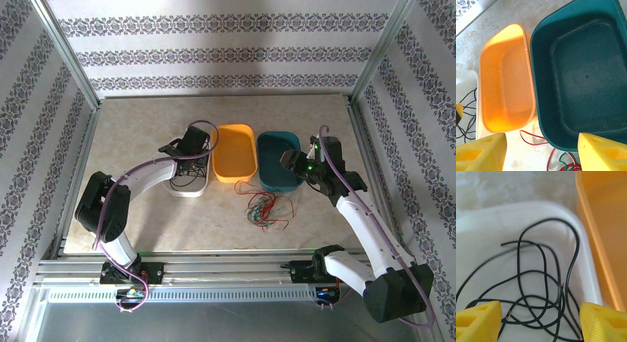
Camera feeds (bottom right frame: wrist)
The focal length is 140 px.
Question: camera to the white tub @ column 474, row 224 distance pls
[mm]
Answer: I'd say 156 millimetres.

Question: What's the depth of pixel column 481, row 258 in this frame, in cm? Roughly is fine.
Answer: 20 centimetres, roughly.

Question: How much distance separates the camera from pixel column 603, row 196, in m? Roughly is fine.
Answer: 0.21 metres, roughly.

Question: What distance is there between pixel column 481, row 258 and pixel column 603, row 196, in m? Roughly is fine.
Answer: 0.20 metres or so.

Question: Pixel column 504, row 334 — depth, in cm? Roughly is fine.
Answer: Maybe 17 centimetres.

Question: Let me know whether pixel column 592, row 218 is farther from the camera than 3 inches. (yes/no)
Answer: yes

